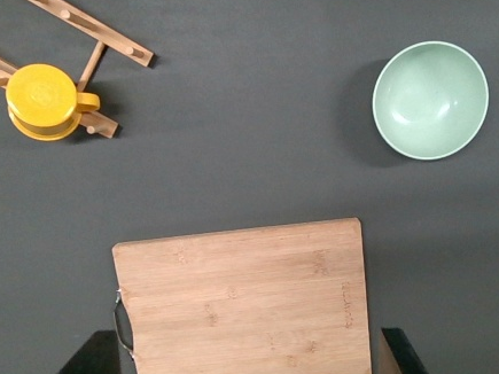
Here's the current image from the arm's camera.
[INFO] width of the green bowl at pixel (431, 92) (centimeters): 13
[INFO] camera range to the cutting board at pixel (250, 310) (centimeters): 61
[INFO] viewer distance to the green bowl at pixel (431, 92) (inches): 22
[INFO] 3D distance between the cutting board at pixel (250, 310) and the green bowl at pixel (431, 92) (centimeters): 37
